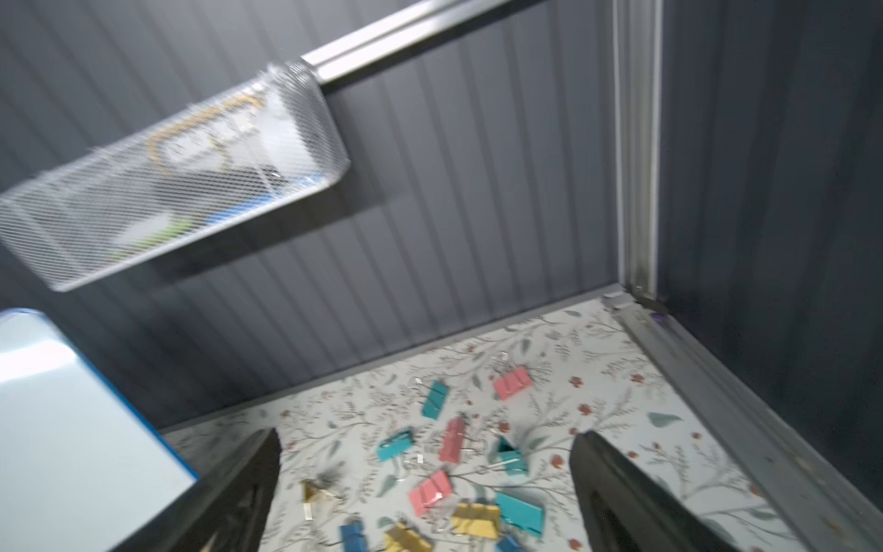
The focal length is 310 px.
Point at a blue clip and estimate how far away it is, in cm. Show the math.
Position in the image: (400, 441)
Endpoints: (377, 454), (411, 437)
Size in the image = sqrt((411 - 377)^2 + (454 - 437)^2) = 38 px
Actual size ≈ 5.2 cm
Distance = focal length * actual size / size in the image = 310 * 5.2 / 38 = 42.4 cm
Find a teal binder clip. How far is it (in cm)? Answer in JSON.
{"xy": [510, 455], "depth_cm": 35.8}
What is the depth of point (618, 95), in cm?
41.6
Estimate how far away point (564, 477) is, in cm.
35.7
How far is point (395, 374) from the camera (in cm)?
56.7
